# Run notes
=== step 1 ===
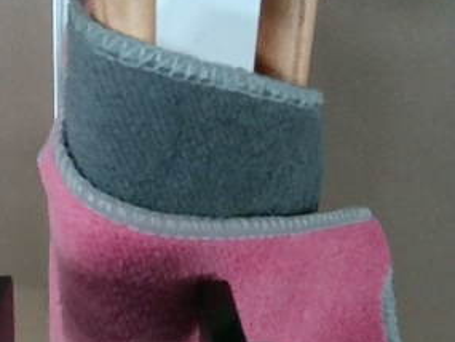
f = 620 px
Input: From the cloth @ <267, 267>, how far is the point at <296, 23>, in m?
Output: 0.066
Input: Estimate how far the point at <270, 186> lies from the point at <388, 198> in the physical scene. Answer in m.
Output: 0.154
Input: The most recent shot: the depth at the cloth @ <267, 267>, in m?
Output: 0.176
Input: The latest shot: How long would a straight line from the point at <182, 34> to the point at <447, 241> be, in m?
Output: 0.164
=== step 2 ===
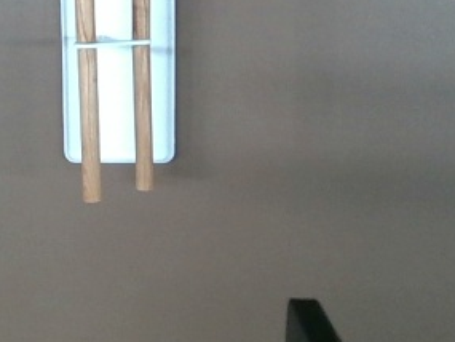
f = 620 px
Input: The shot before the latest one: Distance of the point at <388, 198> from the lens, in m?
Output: 0.305
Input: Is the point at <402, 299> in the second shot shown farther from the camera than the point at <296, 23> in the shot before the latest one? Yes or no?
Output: yes
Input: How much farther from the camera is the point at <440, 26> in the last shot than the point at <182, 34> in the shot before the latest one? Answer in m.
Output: 0.339
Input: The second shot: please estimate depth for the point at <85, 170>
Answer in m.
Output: 0.465
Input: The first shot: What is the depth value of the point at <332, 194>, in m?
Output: 0.302
